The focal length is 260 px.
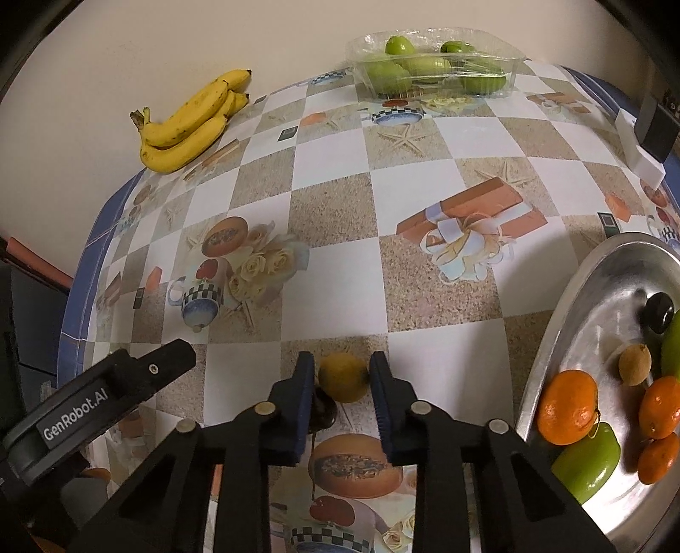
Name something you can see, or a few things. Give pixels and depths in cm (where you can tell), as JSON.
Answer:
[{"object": "metal tray", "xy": [565, 323]}, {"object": "tabletop", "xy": [332, 212], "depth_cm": 17.9}, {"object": "small yellow fruit", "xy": [344, 377], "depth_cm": 11.7}]

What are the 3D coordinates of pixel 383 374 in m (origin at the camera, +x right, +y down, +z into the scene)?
(0.018, 0.033, 0.100)

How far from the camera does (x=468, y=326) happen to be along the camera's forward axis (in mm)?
126

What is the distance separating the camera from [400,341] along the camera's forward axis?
0.443 ft

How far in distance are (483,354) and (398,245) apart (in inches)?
3.19

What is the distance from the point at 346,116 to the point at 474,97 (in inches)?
5.44

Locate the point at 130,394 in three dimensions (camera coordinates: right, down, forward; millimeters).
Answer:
(-78, 38, 68)

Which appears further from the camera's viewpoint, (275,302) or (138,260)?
(138,260)

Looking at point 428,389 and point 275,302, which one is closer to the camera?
point 428,389

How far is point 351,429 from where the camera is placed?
0.413 feet

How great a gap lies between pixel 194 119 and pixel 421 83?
289 millimetres

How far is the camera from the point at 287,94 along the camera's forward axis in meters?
0.289

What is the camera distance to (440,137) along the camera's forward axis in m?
0.175

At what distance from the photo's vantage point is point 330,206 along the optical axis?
0.594 feet

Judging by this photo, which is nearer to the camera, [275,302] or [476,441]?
[476,441]

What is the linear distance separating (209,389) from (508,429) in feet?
0.585

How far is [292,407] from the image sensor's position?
8.1cm

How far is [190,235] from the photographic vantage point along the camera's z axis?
22.5 cm
